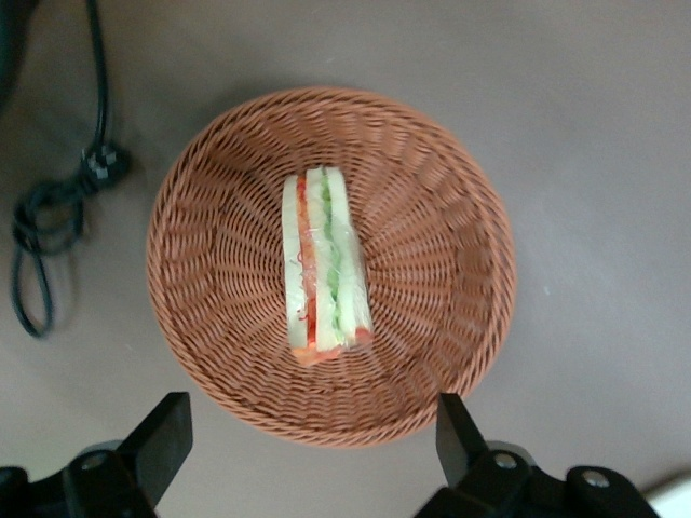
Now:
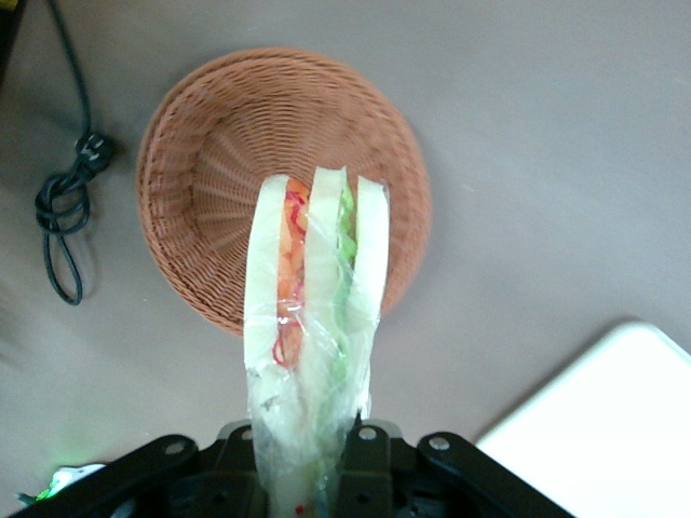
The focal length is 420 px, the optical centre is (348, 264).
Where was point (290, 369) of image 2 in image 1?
moved
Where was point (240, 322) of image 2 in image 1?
[244, 401]
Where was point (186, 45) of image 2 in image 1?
[244, 63]
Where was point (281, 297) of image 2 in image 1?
moved
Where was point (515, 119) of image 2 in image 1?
[618, 223]
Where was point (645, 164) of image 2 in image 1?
out of view
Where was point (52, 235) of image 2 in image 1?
[27, 253]
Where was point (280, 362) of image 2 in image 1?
moved
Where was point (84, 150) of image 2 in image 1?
[91, 161]
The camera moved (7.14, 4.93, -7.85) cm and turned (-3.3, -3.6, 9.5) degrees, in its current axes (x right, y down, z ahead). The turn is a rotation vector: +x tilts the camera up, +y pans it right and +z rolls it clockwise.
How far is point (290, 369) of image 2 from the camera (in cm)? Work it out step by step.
In image 1: it moved, so can't triangulate
Depth ≈ 11.4 cm
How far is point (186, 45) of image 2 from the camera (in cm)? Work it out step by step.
In image 1: (244, 63)
Lens distortion: small
Without the rotation = (244, 63) rotated by (3.3, 3.6, -9.5) degrees = (235, 54)
Disparity in x = 235 - 186 = 49 px
Pixels from centre = 235 - 348 = -113 px
Depth = (focal length * move right - pixels from centre * move ahead) / disparity = (420 * 7.14 - (-113) * (-7.85)) / 49 = (2998.8 - 887.05) / 49 = 2111.75 / 49 = 43.1 cm
